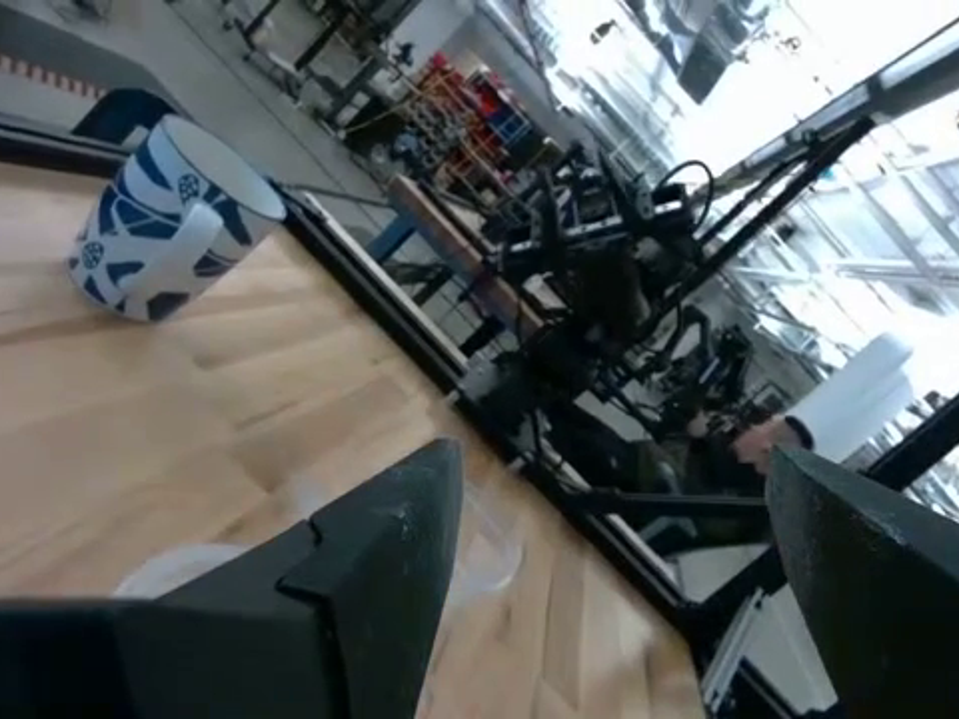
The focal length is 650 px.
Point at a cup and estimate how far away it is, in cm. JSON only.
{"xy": [190, 208], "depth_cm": 37.2}
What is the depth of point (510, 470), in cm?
76.3
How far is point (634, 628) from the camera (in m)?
0.699
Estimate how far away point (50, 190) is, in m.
0.431
